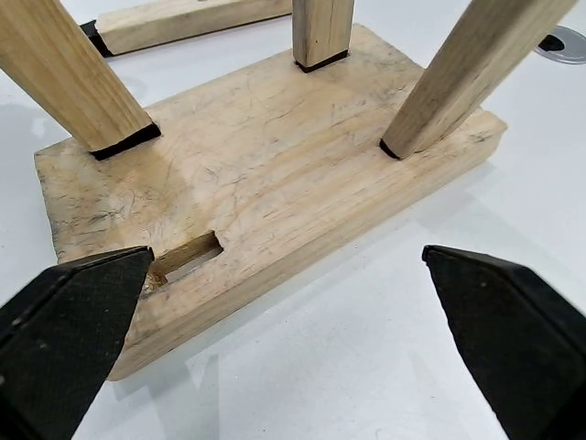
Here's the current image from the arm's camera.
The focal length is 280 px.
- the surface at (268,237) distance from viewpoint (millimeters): 127
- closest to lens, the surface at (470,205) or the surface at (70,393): surface at (70,393)
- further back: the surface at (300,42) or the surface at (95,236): surface at (300,42)
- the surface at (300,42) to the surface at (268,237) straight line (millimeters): 128
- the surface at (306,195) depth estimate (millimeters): 137
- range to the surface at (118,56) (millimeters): 246
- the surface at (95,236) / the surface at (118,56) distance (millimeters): 206
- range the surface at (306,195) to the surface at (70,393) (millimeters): 109
